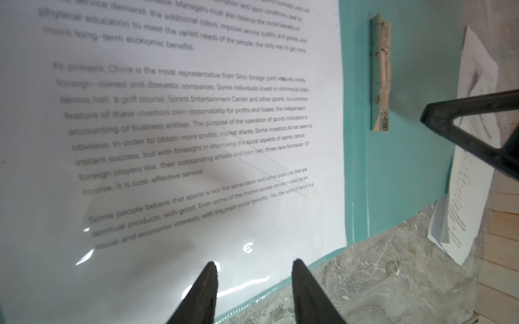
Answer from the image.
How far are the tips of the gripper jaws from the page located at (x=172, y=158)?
It measures 0.071 meters.

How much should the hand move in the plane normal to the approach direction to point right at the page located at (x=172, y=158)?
It's 0.044 meters left and 0.047 meters up.

